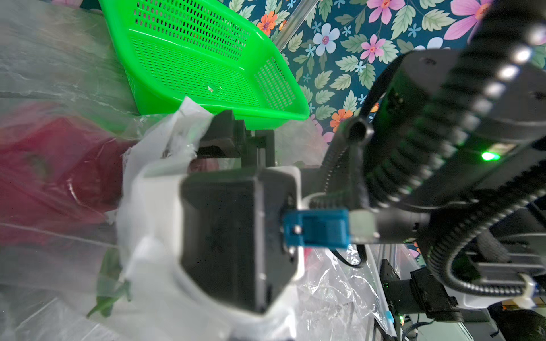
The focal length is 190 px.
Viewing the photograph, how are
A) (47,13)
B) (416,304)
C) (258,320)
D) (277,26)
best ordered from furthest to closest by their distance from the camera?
(277,26)
(416,304)
(47,13)
(258,320)

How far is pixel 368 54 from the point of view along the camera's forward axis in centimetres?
60.8

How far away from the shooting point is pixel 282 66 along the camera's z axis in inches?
19.31

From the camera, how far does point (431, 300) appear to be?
0.36m

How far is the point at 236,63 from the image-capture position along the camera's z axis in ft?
1.69

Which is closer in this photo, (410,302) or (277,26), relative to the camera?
(410,302)

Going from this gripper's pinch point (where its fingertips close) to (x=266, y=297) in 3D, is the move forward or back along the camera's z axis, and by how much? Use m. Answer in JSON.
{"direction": "back", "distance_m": 0.037}

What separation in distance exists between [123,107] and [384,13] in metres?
0.71

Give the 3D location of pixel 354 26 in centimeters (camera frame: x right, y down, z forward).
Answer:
(28.7, -43.2, 60.4)

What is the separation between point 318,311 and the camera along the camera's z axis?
0.32 m

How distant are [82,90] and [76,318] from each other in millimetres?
246

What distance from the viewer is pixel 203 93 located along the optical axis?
39.1 cm

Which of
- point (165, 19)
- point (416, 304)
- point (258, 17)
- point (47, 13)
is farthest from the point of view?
point (258, 17)

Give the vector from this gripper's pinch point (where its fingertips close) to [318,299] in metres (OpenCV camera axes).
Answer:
(0.096, 0.163, 0.242)

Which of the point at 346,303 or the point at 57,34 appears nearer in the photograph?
the point at 57,34

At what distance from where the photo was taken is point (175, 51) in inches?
15.48

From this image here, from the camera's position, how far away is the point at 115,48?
0.19m

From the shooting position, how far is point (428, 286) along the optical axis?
375 millimetres

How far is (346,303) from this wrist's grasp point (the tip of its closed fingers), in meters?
0.38

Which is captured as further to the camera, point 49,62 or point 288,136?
point 288,136

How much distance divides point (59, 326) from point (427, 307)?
0.55m

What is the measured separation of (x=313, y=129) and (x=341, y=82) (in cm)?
18.3

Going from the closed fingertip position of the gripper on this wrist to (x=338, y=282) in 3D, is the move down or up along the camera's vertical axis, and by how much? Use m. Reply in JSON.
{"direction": "down", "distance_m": 0.163}

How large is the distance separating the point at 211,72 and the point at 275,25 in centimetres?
36.7

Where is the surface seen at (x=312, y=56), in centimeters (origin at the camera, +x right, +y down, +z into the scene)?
(17.8, -39.6, 70.1)

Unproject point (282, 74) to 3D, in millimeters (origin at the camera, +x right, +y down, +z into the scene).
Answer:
(47, -233, 491)

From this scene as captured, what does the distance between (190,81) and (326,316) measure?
19.05 inches
